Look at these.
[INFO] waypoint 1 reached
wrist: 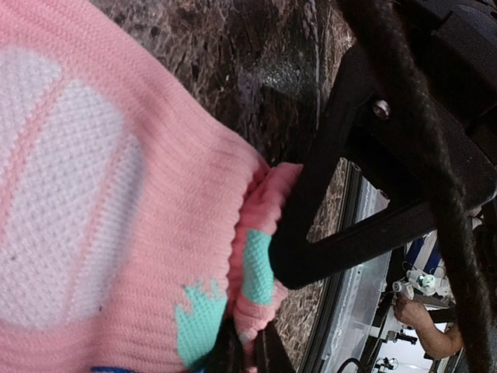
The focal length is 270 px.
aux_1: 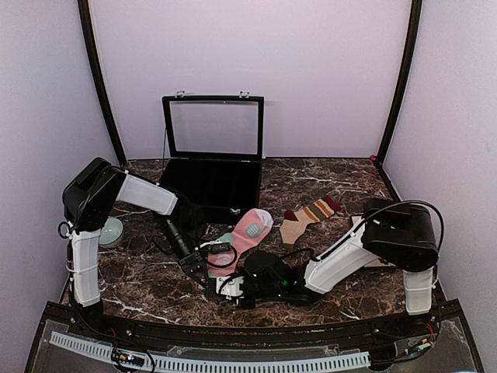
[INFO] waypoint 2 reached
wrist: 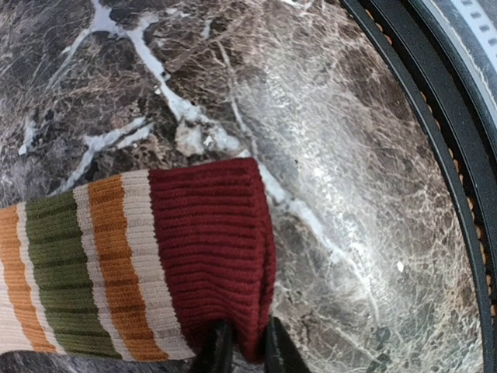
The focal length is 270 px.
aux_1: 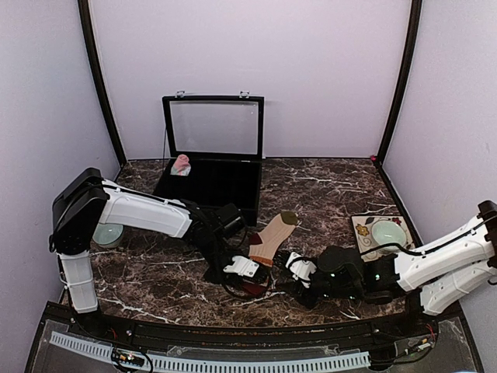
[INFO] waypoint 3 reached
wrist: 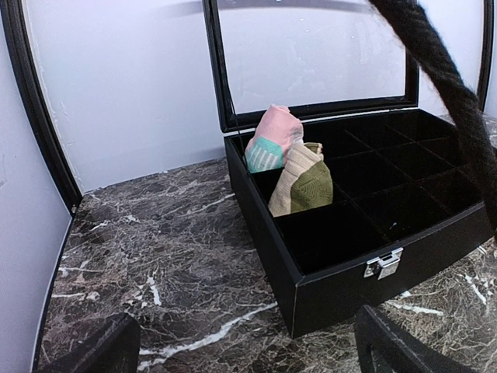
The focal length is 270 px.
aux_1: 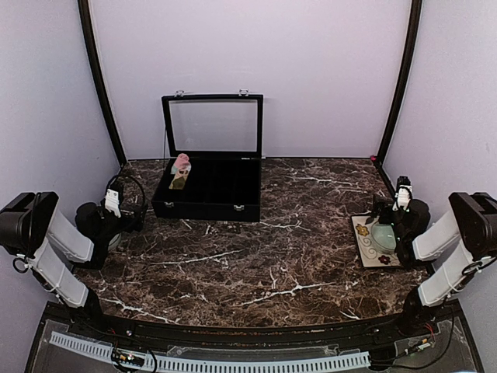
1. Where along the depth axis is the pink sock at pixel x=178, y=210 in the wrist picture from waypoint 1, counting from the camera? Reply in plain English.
About 64mm from the camera.
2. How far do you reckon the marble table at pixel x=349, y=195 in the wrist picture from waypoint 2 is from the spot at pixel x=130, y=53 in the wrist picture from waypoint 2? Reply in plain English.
Just about 113mm.
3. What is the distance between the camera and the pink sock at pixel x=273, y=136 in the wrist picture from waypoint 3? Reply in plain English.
285mm from the camera.
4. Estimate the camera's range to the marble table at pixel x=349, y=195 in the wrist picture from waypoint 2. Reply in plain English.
About 100mm.
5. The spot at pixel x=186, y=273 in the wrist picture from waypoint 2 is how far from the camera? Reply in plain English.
92mm.
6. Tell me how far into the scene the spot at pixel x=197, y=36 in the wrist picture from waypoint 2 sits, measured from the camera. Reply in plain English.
The spot at pixel x=197, y=36 in the wrist picture from waypoint 2 sits about 104mm away.
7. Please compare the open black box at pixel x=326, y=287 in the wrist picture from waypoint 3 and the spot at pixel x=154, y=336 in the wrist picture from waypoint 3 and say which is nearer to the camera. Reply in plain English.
The open black box at pixel x=326, y=287 in the wrist picture from waypoint 3 is nearer.
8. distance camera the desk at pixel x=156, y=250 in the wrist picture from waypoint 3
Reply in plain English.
Its depth is about 289mm.
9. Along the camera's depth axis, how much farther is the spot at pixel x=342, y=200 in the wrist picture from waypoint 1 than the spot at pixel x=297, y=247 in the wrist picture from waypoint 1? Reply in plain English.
It's 112mm deeper.
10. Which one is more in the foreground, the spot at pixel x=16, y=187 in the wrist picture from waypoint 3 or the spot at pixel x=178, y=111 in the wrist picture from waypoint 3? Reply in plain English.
The closer one is the spot at pixel x=16, y=187 in the wrist picture from waypoint 3.
